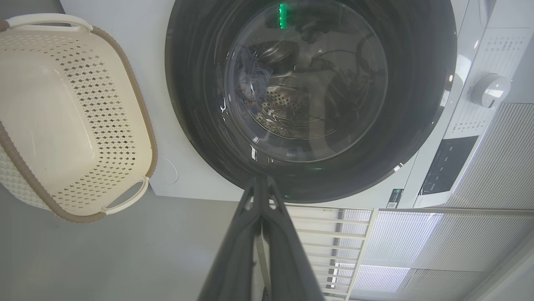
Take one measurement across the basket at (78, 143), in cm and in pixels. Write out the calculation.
True size ~ 30.3 cm
Endpoints: (78, 18), (78, 222)
Apparent size = 222 - 18 = 204 px
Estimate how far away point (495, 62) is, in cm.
28.2
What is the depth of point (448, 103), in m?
0.329
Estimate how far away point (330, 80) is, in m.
0.381
